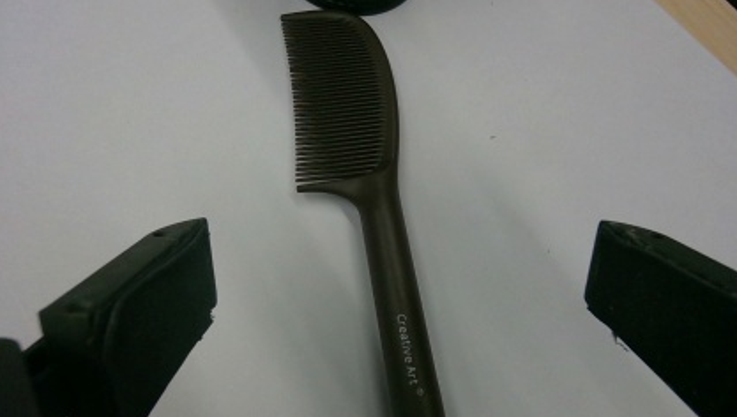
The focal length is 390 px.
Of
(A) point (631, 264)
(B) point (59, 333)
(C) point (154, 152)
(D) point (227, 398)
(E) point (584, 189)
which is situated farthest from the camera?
(E) point (584, 189)

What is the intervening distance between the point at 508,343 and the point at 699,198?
0.450 ft

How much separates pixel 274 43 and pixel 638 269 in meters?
0.189

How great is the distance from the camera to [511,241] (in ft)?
0.599

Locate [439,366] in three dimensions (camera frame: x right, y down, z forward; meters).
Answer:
(0.030, 0.066, 0.160)

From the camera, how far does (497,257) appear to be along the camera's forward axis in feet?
0.588

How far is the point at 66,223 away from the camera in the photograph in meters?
0.159

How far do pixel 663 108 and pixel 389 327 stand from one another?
206 millimetres

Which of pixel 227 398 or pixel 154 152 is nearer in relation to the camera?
pixel 227 398

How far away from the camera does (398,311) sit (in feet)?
0.480

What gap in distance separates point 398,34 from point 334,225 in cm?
11.6

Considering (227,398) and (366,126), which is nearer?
(227,398)

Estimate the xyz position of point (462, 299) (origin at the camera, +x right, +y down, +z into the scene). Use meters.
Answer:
(0.042, 0.040, 0.171)

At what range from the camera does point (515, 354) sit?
16.6cm

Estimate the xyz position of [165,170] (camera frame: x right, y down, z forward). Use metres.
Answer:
(-0.091, -0.017, 0.172)

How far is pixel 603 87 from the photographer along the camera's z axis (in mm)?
220

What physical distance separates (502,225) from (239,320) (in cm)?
12.6

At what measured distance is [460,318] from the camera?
168 millimetres

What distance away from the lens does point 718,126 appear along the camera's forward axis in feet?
0.725

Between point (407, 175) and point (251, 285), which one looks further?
point (407, 175)

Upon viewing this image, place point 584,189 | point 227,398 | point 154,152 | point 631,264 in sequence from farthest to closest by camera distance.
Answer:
point 584,189 > point 154,152 > point 227,398 > point 631,264

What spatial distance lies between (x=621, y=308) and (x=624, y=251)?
0.041ft

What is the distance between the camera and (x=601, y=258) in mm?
85
